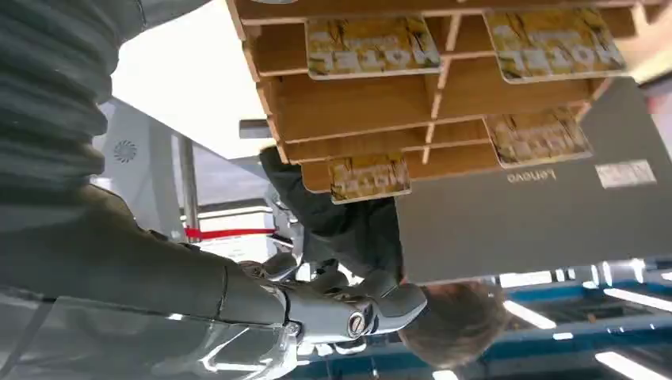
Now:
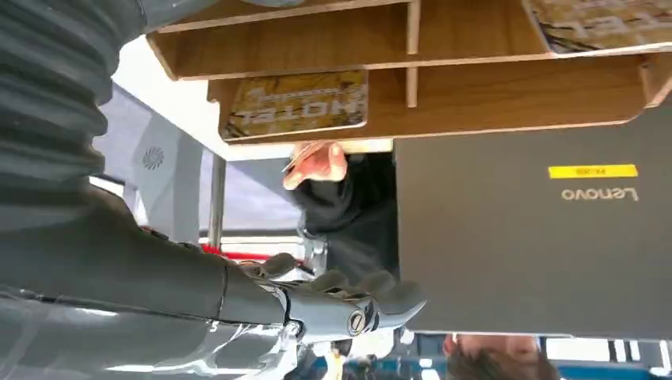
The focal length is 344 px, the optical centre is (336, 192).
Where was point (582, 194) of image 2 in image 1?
[520, 176]
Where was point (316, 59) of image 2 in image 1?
[373, 146]
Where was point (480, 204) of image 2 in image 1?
[453, 191]
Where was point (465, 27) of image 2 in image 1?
[454, 123]
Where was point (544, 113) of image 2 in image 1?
[496, 161]
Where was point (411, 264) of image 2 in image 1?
[409, 239]
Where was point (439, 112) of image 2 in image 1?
[439, 163]
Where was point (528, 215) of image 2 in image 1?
[485, 196]
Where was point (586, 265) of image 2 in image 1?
[524, 226]
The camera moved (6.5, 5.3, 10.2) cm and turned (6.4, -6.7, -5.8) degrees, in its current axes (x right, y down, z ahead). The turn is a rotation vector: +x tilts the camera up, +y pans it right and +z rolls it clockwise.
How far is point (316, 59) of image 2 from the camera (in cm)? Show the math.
Match in image 1: (373, 146)
Lens distortion: small
Corrected for the turn = (373, 146) rotated by (-6.4, 6.7, 5.8) degrees = (417, 190)
Parallax in y = 190 - 59 = 131 px
Pixels from centre = 190 - 192 = -2 px
Depth = (focal length × move down - pixels from centre × move ahead) / parallax = (344 × 5.3 - (-2) × 10.2) / 131 = (1823.2 - (-20.4)) / 131 = 1843.6 / 131 = 14.1 cm
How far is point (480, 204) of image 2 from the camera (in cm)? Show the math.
Match in image 1: (453, 191)
Lens distortion: small
Corrected for the turn = (453, 191) rotated by (-6.4, 6.7, 5.8) degrees = (499, 245)
Parallax in y = 245 - 204 = 41 px
Pixels from centre = 245 - 192 = 53 px
Depth = (focal length × move down - pixels from centre × move ahead) / parallax = (344 × 5.3 - 53 × 10.2) / 41 = (1823.2 - 540.6) / 41 = 1282.6 / 41 = 31.3 cm
